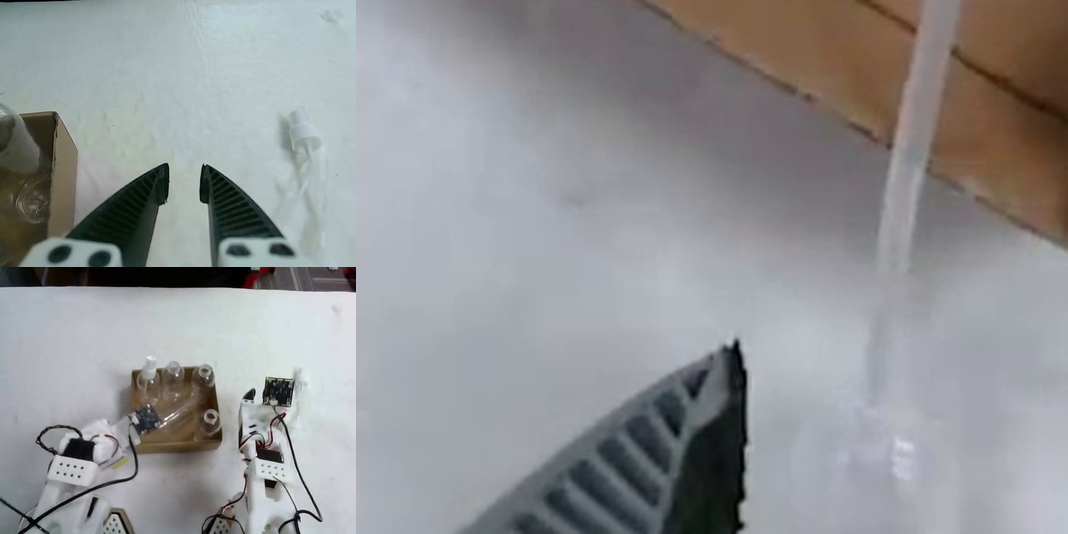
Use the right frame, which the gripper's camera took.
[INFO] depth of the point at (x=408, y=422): 8.0 inches
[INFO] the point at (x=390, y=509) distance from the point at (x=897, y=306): 3.8 inches
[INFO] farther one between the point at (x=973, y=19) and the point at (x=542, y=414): the point at (x=542, y=414)
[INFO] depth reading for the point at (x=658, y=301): 7.3 inches
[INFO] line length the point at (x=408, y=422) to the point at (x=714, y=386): 3.7 inches
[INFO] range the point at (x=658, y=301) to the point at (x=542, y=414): 1.1 inches
